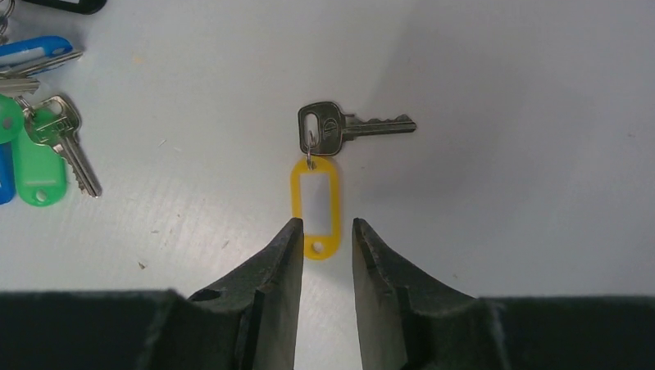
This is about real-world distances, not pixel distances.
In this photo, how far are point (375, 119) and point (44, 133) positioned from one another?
160mm

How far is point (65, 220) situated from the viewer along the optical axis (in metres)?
0.18

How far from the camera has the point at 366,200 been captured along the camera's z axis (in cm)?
16.3

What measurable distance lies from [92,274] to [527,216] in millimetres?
217

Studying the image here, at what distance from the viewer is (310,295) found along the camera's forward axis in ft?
0.56

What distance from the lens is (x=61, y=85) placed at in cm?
17.4

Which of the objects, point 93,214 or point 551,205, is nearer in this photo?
point 551,205

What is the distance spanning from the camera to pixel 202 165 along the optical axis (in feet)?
0.56

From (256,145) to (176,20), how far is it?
69mm

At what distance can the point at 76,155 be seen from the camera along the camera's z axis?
175mm

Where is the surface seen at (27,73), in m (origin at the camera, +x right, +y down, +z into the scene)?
(-0.136, -0.051, 0.159)

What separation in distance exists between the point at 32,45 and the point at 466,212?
7.98 inches

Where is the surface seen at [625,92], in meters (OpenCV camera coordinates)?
(0.125, -0.039, 0.145)

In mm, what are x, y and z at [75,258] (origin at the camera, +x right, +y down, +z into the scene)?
(-132, 38, 184)

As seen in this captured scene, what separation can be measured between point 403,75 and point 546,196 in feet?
0.27

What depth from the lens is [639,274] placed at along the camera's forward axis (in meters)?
0.15

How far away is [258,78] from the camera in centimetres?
16.3

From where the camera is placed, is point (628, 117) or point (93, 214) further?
point (93, 214)

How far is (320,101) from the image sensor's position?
160mm

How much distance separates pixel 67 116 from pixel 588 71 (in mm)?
240
